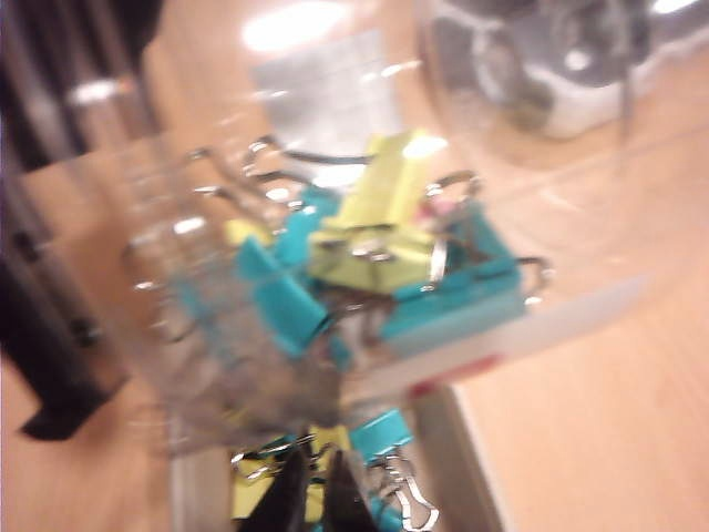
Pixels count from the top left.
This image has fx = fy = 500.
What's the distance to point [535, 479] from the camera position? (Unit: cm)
Close to 22.3 cm.

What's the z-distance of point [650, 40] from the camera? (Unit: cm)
Its depth is about 32.5 cm.

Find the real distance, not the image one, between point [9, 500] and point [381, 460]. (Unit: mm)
About 172 mm apart.

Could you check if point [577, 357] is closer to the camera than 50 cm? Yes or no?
Yes

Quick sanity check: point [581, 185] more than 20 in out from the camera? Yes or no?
No

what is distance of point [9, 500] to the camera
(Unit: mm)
Around 229 mm.

